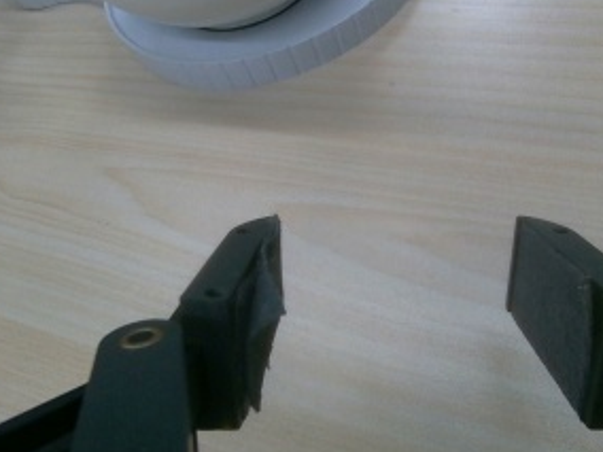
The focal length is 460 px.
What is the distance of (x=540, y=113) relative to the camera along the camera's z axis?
0.159 meters

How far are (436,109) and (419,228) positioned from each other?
51 millimetres

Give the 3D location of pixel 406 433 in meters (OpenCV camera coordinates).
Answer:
(0.030, 0.059, 0.129)

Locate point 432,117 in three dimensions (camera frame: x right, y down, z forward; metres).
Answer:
(0.050, -0.042, 0.172)

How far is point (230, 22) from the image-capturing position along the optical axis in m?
0.193

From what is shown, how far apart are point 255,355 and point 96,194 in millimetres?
150

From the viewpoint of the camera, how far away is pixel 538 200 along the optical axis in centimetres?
14.5

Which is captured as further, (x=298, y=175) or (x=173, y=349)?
(x=298, y=175)

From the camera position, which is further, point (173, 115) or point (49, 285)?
point (173, 115)

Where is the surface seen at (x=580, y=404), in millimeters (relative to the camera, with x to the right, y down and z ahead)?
(46, 29, 71)

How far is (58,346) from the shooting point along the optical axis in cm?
17.8

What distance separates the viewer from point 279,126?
19.3 centimetres

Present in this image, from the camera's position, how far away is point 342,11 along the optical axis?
0.628 ft

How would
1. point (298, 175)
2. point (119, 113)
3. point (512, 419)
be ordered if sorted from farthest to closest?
point (119, 113) > point (298, 175) > point (512, 419)

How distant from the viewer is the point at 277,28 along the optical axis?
19.9 cm

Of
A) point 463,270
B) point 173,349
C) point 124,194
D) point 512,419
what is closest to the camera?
point 173,349

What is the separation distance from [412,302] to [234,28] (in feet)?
0.468

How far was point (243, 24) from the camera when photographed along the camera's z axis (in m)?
0.200

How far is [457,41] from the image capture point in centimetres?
18.5

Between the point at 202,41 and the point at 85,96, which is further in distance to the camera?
the point at 85,96

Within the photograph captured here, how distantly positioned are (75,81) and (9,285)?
109 mm

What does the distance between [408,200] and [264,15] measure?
0.103 metres

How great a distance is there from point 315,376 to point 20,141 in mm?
190
